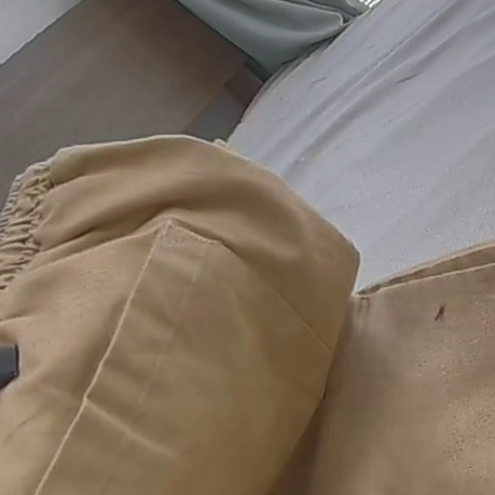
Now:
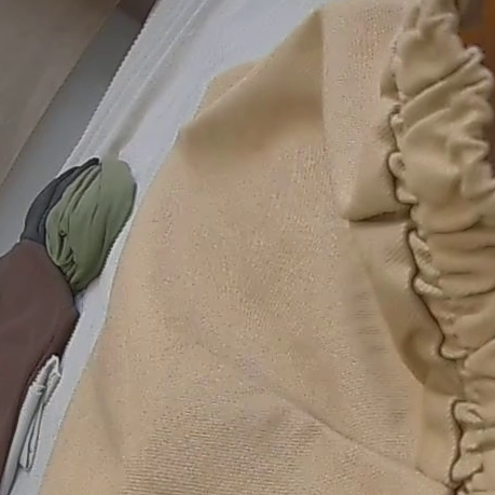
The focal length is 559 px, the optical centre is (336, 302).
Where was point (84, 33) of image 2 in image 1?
[190, 109]
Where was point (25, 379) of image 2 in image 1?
hidden
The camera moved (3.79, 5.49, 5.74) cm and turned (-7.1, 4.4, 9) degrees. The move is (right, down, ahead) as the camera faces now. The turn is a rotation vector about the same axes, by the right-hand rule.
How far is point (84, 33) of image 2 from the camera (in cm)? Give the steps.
Same point in image 1: (190, 109)
Lens distortion: too large to triangulate
Depth by eye ≈ 110.6 cm
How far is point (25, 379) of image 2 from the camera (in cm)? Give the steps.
Same point in image 1: hidden, so can't triangulate
Depth by eye ≈ 39.5 cm
